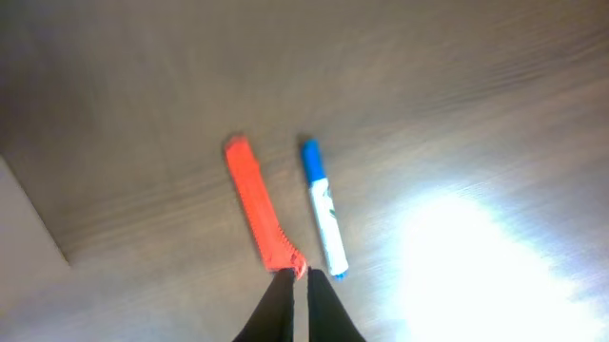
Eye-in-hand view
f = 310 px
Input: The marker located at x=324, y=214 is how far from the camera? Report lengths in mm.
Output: 291 millimeters.
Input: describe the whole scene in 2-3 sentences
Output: A brown wooden surface fills most of the view, with a slim red item and a white pen-like item with a blue end lying next to each other near the middle. Bright glare washes out the lower right, and part of a pale flat object shows at the left edge. Dark gripper tips poke in from the bottom, and the image is quite blurry.
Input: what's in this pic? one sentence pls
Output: A blurry view of a long red object and a blue-capped white marker lying side by side on a brown wooden surface, with dark gripper tips at the bottom edge.
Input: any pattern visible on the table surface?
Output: Yes, faint wood-grain streaks run diagonally across it.
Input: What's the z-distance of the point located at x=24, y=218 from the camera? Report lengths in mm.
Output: 289 millimeters.
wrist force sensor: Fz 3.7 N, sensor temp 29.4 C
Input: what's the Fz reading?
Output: Fz is 3.7 N.
